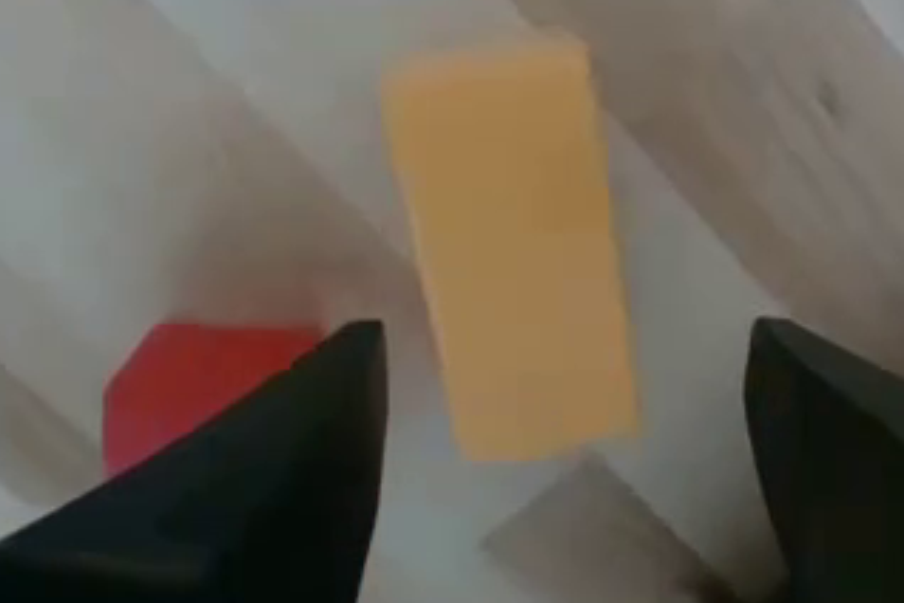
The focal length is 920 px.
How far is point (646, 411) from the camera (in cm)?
17.7
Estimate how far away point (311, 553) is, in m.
0.075
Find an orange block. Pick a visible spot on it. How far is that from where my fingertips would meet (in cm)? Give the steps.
Where the fingertips would meet: pixel (568, 363), depth ≈ 10.9 cm
Orange block: pixel (493, 109), depth ≈ 13.3 cm
Ahead = object depth - fingertip depth = 13.3 - 10.9 = 2.4 cm
Right of the fingertips ≈ -0.8 cm
Down from the fingertips ≈ -3.2 cm
Distance = √(ahead² + right² + down²) = √(2.4² + (-0.8)² + (-3.2)²) = 4.1 cm
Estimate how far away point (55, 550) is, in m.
0.055
